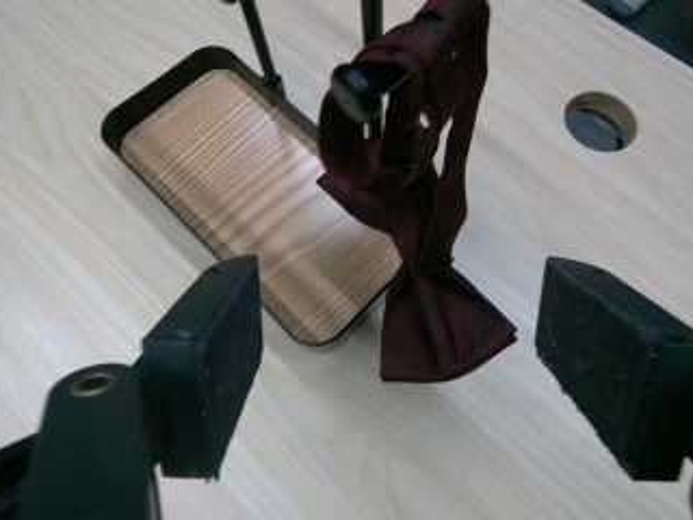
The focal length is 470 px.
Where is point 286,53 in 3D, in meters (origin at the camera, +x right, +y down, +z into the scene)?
(-0.043, -0.151, 0.343)

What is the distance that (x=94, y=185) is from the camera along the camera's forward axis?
0.309 m

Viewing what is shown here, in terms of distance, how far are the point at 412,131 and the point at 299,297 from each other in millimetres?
164

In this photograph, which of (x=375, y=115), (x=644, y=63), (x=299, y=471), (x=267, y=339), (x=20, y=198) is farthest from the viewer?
(x=644, y=63)

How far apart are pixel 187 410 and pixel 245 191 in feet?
0.778

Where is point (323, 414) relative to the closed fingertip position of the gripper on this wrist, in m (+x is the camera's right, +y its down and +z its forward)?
(-0.024, 0.078, 0.144)

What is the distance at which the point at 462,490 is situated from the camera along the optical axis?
24.1 centimetres

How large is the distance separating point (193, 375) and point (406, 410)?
8.14 inches

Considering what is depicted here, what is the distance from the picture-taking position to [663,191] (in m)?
0.296

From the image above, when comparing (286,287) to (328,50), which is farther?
(328,50)

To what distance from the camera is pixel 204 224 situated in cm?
28.7

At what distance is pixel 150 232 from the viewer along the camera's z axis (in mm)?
296

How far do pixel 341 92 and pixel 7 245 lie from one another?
0.289m

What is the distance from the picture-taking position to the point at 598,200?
0.296 metres

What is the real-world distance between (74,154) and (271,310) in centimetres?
17.8

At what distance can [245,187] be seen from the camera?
0.966 feet

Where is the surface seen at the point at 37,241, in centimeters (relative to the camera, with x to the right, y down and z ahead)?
(-19.2, -1.1, 29.6)

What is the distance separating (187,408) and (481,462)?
21.8cm

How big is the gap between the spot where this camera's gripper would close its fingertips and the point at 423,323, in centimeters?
8.9

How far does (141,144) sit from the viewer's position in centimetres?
30.7

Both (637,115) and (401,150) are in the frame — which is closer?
(401,150)

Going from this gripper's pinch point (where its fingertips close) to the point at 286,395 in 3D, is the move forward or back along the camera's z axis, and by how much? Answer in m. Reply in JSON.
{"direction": "forward", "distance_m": 0.148}

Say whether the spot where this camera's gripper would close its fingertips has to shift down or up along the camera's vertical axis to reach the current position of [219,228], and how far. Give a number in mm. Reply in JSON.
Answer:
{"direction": "up", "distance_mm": 25}

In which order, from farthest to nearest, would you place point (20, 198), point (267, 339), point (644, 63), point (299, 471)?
1. point (644, 63)
2. point (20, 198)
3. point (267, 339)
4. point (299, 471)

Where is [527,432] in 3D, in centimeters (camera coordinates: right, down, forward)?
(9.7, 9.3, 25.0)

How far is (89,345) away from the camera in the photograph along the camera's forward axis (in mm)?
273

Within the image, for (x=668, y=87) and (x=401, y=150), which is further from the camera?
(x=668, y=87)
